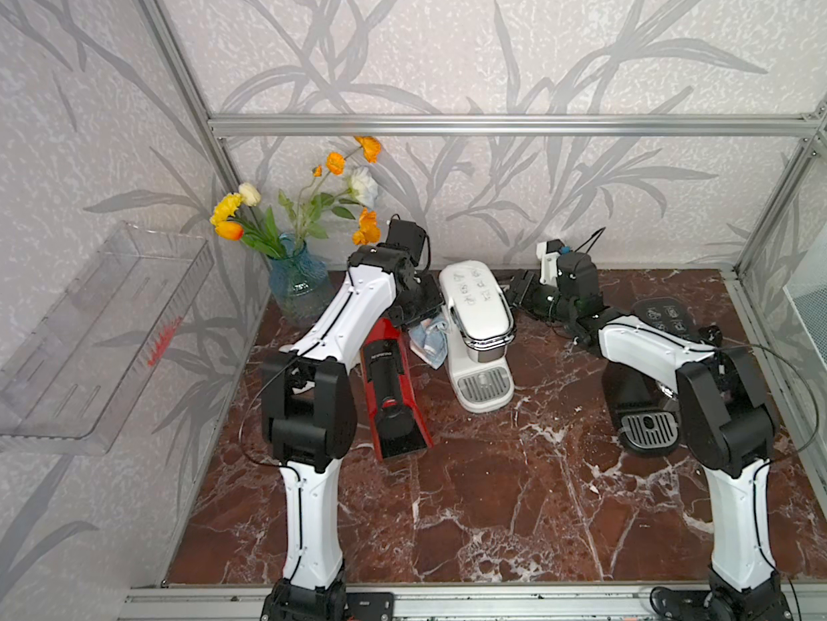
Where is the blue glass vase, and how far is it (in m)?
(291, 276), 1.051 m
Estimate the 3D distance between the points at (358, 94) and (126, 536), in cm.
84.9
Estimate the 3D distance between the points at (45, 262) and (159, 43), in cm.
42.8
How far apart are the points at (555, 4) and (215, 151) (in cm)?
70.4
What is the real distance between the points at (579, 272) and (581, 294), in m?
0.040
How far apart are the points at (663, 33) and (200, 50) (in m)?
0.815
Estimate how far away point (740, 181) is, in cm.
109.6
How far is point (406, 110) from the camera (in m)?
0.961
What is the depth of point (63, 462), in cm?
66.6
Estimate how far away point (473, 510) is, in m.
0.861
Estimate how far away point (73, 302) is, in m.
0.678
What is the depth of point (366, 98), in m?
0.943
